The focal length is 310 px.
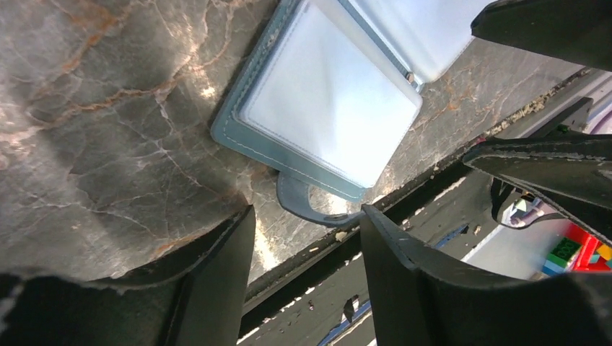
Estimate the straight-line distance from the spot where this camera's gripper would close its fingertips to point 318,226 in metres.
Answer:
0.039

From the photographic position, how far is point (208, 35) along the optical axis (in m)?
0.112

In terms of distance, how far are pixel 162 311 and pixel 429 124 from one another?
0.199m

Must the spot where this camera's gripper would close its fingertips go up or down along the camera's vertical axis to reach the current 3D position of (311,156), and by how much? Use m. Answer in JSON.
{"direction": "up", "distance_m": 0.027}

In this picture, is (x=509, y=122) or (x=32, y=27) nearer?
(x=32, y=27)

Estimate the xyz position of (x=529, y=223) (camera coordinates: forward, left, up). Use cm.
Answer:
(38.7, -27.2, -6.2)

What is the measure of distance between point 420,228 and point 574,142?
0.176 m

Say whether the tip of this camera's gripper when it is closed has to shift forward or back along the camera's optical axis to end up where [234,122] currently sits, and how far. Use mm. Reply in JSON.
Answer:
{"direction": "back", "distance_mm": 26}

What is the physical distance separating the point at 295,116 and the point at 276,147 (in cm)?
1.6

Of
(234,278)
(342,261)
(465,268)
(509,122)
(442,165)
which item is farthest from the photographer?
(509,122)

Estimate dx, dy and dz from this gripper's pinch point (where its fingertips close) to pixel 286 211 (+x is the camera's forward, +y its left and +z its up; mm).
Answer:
(17, 11, -1)

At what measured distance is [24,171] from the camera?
0.315 feet

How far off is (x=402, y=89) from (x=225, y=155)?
0.322 ft

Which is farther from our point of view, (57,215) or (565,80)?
(565,80)

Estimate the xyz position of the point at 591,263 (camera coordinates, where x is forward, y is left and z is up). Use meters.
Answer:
(0.647, -0.585, -0.186)

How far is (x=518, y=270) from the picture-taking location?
1.710ft

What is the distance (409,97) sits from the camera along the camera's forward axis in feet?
0.562

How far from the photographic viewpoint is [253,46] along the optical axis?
123 millimetres

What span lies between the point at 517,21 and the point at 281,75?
0.098 metres

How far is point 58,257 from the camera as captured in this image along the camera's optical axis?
0.363 feet

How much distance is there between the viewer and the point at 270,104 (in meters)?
0.127

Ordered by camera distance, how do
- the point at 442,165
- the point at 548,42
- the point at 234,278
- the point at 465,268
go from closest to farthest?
1. the point at 465,268
2. the point at 234,278
3. the point at 548,42
4. the point at 442,165

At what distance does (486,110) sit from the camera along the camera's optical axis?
25.1 centimetres

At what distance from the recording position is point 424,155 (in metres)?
0.222

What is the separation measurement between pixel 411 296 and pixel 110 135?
10.6cm

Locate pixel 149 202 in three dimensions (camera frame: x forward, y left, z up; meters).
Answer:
(0.122, 0.064, -0.011)
